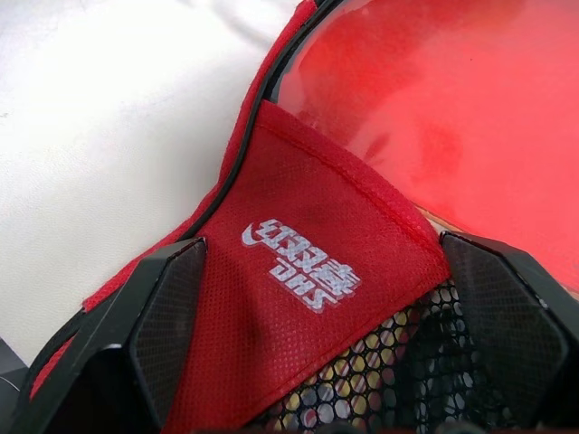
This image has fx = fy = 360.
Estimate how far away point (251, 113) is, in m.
0.120
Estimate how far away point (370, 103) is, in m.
0.121
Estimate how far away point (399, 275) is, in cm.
9.4
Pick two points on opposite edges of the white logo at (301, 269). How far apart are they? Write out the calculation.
Actual size ≈ 3.4 cm
Edges: (243, 231), (343, 296)
Apparent size = √((343 − 243)² + (296 − 231)²) = 119 px
